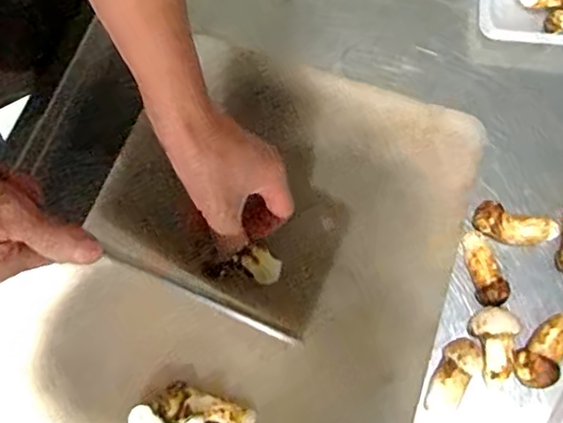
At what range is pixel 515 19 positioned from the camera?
0.49 m

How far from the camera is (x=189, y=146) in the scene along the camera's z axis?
37.0cm

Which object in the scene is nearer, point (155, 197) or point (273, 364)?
point (273, 364)

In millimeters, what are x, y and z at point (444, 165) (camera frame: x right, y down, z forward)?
(136, -38, 465)

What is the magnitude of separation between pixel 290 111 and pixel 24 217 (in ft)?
0.76

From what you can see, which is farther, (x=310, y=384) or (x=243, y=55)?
(x=243, y=55)

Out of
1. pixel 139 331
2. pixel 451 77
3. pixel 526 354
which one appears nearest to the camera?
pixel 526 354

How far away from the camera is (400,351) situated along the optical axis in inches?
16.74

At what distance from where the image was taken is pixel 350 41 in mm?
522

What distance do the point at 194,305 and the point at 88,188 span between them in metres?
0.14

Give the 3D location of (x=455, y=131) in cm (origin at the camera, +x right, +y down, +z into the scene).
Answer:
(14.8, -6.8, 47.0)

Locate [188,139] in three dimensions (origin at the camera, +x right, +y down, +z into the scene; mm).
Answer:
(-59, -47, 368)

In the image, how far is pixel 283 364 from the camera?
0.43 meters

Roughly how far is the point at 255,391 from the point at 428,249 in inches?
6.63

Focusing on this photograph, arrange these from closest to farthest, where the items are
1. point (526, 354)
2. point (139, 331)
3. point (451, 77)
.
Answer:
point (526, 354), point (139, 331), point (451, 77)

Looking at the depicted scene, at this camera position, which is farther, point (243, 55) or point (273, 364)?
point (243, 55)

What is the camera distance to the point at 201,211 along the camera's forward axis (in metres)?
0.39

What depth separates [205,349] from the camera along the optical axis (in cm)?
44.5

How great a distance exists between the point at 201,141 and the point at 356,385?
20.5 cm

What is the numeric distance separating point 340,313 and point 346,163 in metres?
0.12

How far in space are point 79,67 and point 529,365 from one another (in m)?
0.43

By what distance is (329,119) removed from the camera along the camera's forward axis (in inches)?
19.20

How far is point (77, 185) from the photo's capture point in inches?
19.45
